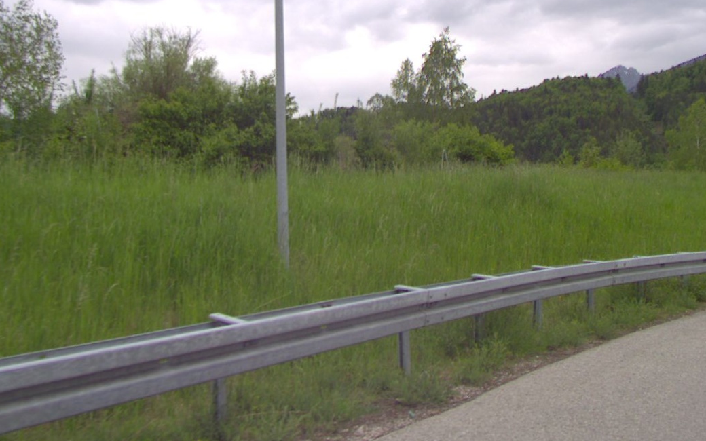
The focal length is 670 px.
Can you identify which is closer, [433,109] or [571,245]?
[571,245]

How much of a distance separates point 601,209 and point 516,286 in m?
8.83

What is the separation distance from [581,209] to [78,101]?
39.2 ft

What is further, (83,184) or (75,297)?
(83,184)

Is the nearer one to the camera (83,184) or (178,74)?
(83,184)

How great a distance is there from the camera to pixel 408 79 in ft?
165

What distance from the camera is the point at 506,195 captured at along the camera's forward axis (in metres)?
14.6

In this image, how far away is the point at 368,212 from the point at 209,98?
6663 mm

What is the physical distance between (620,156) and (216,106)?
36.9 m

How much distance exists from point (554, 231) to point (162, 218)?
778 centimetres

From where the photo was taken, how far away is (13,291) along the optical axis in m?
5.54

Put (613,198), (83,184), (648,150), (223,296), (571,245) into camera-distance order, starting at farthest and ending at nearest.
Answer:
(648,150), (613,198), (571,245), (83,184), (223,296)

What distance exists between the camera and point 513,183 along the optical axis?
15.5 meters

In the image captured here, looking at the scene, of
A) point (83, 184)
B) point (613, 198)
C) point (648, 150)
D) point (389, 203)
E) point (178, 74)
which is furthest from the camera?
point (648, 150)

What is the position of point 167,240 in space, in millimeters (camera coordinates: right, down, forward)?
(-1979, 206, 7028)

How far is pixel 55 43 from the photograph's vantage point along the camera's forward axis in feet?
52.8

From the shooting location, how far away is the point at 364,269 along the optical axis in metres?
8.23

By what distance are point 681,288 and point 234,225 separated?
266 inches

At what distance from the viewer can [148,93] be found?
16.5 metres

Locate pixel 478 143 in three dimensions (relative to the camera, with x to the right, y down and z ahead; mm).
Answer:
(5181, -3116, 28697)

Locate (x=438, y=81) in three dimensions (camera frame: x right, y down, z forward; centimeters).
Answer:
(588, -935, 4743)

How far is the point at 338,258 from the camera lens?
864 cm

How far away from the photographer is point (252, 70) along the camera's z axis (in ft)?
55.6
